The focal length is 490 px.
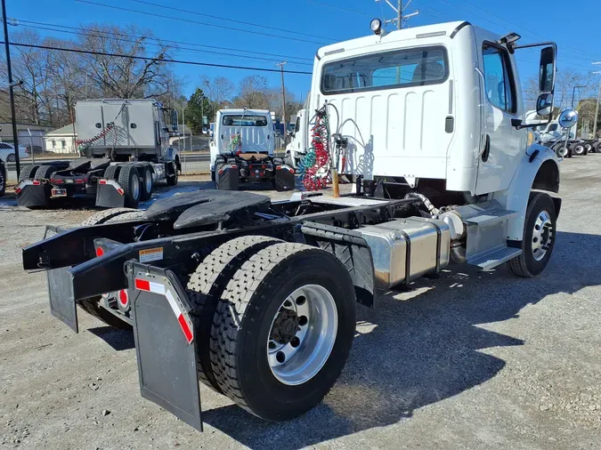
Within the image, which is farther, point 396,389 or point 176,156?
point 176,156

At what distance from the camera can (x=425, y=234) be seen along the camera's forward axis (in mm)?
4395

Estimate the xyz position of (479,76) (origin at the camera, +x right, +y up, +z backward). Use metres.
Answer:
(1.80, 1.50, -4.94)

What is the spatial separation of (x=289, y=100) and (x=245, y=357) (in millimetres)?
79249

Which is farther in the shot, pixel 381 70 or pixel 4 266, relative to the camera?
pixel 4 266

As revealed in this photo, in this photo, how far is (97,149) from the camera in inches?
627

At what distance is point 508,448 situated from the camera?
273 cm

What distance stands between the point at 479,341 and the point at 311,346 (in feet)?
5.70

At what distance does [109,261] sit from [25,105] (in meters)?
72.9

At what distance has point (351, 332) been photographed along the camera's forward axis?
10.8 ft

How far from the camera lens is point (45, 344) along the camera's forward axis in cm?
402

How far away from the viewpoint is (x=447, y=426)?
116 inches

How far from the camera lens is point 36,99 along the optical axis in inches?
2514

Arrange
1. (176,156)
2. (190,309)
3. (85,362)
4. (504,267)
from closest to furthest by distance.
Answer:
(190,309), (85,362), (504,267), (176,156)

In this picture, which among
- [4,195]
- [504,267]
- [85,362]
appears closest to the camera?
[85,362]

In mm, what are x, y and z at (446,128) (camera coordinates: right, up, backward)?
(1498, 991, -5035)

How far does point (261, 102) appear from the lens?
2894 inches

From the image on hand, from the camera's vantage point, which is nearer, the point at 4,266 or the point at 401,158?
the point at 401,158

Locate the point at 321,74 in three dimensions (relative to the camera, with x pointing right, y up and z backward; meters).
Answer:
(0.27, 1.89, -6.15)

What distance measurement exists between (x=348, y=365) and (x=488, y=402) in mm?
999

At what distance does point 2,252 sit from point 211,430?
612 cm

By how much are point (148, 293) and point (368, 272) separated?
176 centimetres

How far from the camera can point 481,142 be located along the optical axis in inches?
199
